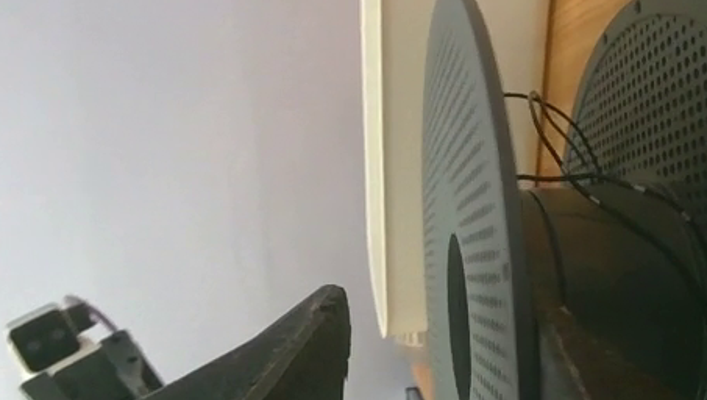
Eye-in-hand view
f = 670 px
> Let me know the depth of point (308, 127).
The range from the camera to point (308, 127) is 93 centimeters.
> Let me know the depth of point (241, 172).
The range from the camera to point (241, 172) is 93 centimeters.
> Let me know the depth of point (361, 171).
The range from the camera to point (361, 171) is 93 centimeters.
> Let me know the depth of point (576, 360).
The range from the camera to point (576, 360) is 9 centimeters.
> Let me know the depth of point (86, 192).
The range from the camera to point (86, 192) is 92 centimeters.
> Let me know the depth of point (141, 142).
The range from the camera to point (141, 142) is 92 centimeters.
